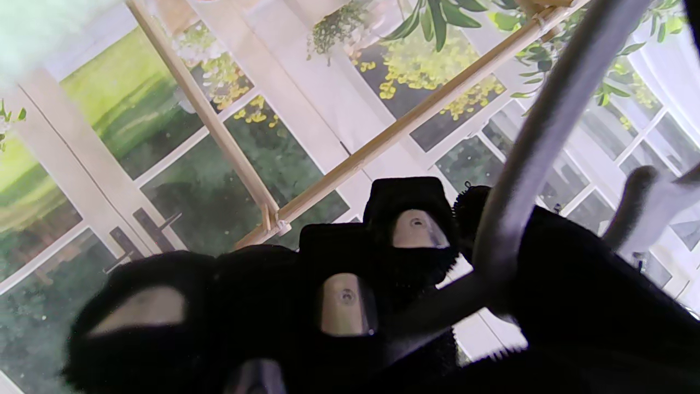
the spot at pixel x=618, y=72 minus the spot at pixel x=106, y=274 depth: 70 millimeters.
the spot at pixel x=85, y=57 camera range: 407 millimeters.
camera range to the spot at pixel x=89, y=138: 406 millimeters.
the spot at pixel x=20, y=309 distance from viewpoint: 397 millimeters.
